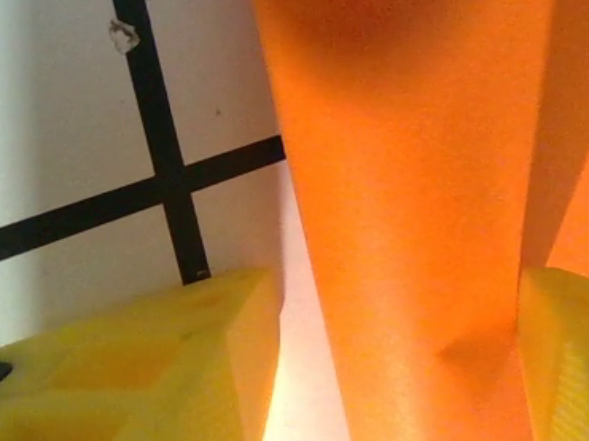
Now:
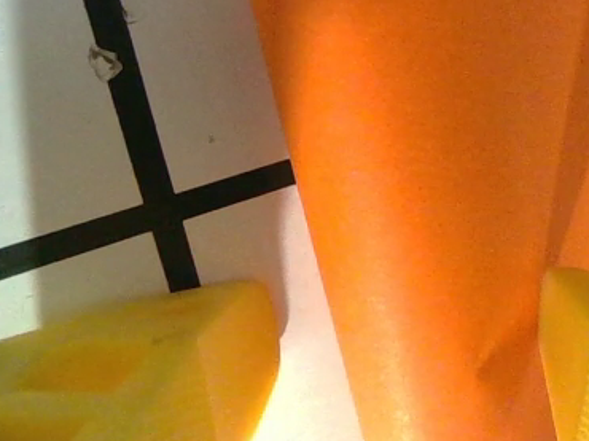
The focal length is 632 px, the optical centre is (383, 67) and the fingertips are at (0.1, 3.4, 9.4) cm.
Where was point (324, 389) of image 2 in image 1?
[319, 365]
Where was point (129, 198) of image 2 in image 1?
[140, 172]
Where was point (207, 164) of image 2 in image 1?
[216, 136]
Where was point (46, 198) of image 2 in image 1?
[60, 172]
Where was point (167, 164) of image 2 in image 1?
[178, 138]
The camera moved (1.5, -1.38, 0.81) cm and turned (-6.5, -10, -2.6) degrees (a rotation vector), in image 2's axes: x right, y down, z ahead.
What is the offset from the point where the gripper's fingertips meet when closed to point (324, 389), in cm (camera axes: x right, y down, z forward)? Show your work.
Same point in image 1: (319, 365)
Lens distortion: small
Without the rotation = (319, 365) rotated by (6.5, 10, 2.6) degrees = (419, 280)
Parallax in y = 280 - 389 = -109 px
Pixels from centre = 280 - 67 = 213 px
Depth = (focal length * move down - pixels from centre * move ahead) / parallax = (632 * (-1.38) - 213 * 0.81) / (-109) = (-872.16 - 172.53) / (-109) = -1044.69 / (-109) = 9.6 cm
Right of the camera = (x - centre x) * depth / focal length = (324 - 383) * 9.6 / 632 = -0.9 cm
Down from the camera = (y - centre y) * depth / focal length = (389 - 67) * 9.6 / 632 = 4.9 cm
From the fingertips = (right, down, depth) - fingertips = (-0.9, 4.9, 9.6) - (0.1, 3.4, 9.4) = (-1.0, 1.5, 0.2) cm
Between the fingers? maybe
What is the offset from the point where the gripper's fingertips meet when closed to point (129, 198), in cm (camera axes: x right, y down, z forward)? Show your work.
Same point in image 1: (140, 172)
Lens distortion: small
Without the rotation = (140, 172) rotated by (6.5, 10, 2.6) degrees = (259, 88)
Parallax in x = 259 - 129 = 130 px
Pixels from centre = 259 - 383 = -124 px
Depth = (focal length * move right - pixels from centre * move ahead) / parallax = (632 * 1.5 - (-124) * 0.81) / 130 = (948 - (-100.44)) / 130 = 1048.44 / 130 = 8.1 cm
Right of the camera = (x - centre x) * depth / focal length = (129 - 383) * 8.1 / 632 = -3.3 cm
Down from the camera = (y - centre y) * depth / focal length = (198 - 67) * 8.1 / 632 = 1.7 cm
From the fingertips = (right, down, depth) - fingertips = (-3.3, 1.7, 8.1) - (0.1, 3.4, 9.4) = (-3.4, -1.7, -1.3) cm
Between the fingers? no
